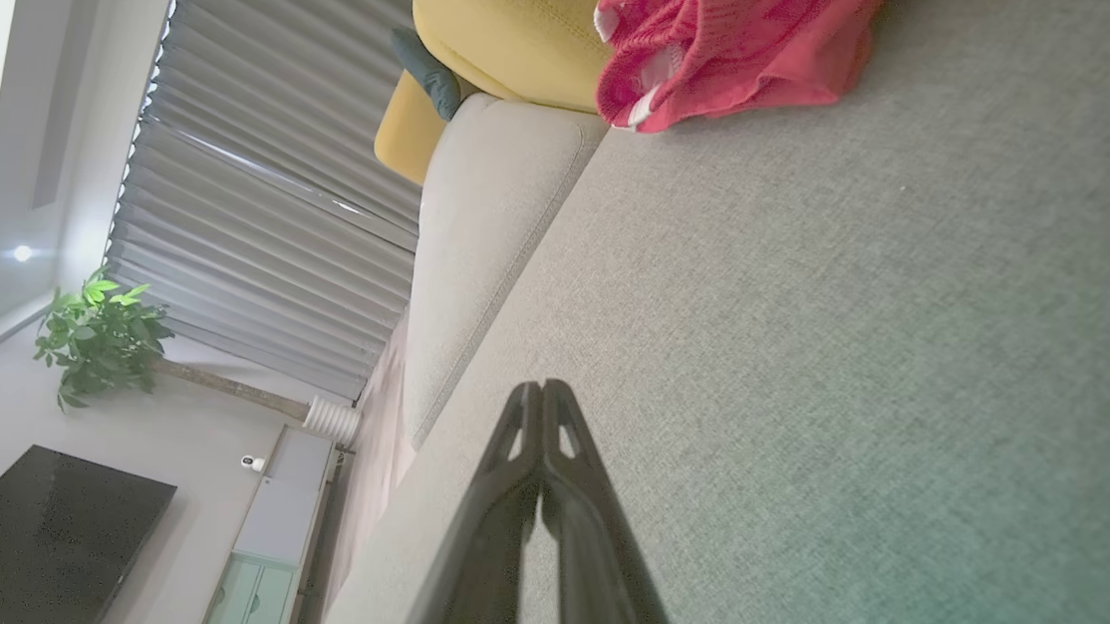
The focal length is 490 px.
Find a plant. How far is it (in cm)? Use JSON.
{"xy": [97, 333], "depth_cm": 285.2}
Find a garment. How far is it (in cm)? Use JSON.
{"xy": [735, 28], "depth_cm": 16.6}
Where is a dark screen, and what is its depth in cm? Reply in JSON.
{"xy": [19, 548], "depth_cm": 201.0}
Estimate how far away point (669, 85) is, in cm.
20.4
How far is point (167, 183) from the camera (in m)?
3.324
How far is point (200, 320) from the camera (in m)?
3.810
